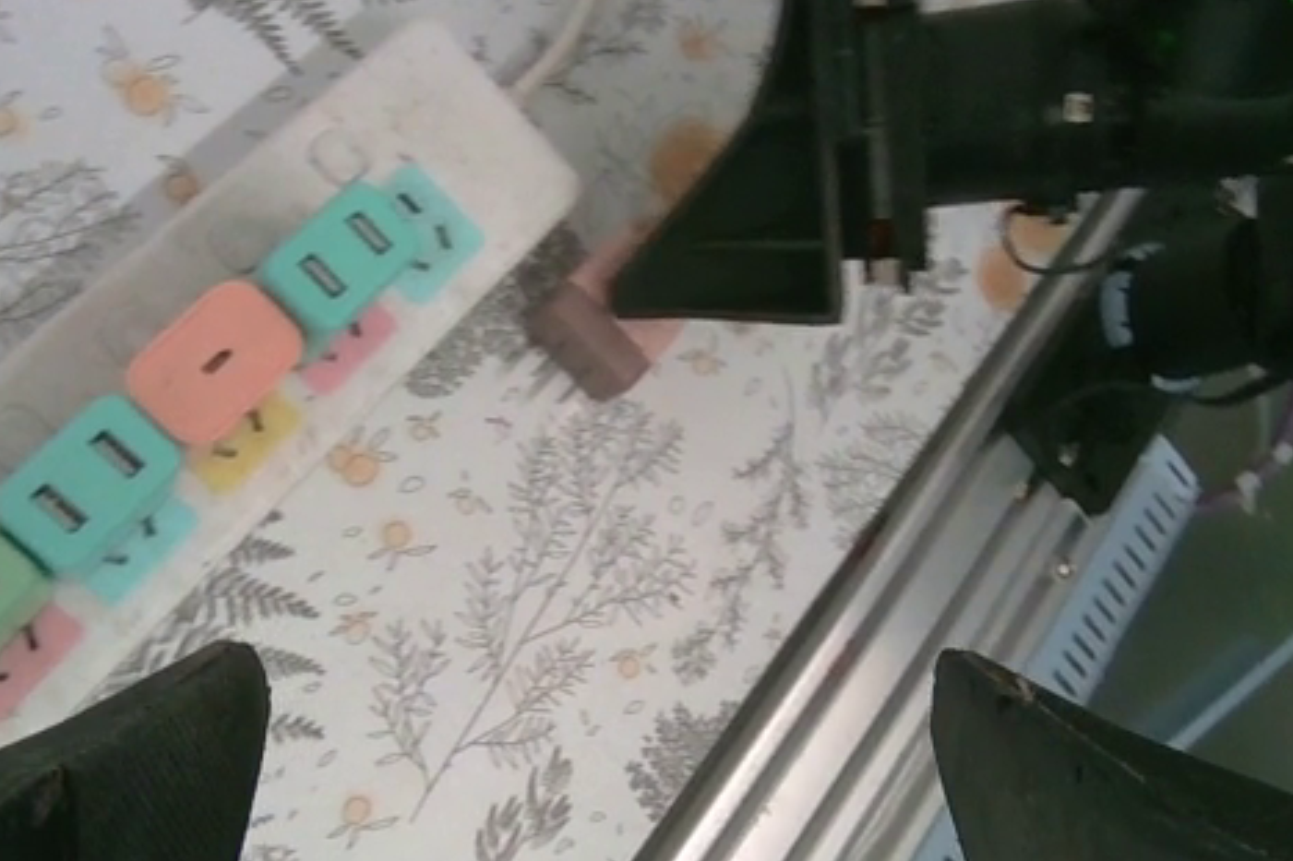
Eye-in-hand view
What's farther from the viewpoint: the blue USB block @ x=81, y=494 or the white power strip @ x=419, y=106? The white power strip.
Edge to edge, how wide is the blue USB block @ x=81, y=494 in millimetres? 27mm.
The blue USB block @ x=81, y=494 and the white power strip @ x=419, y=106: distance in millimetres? 168mm.
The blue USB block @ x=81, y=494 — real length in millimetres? 40mm.
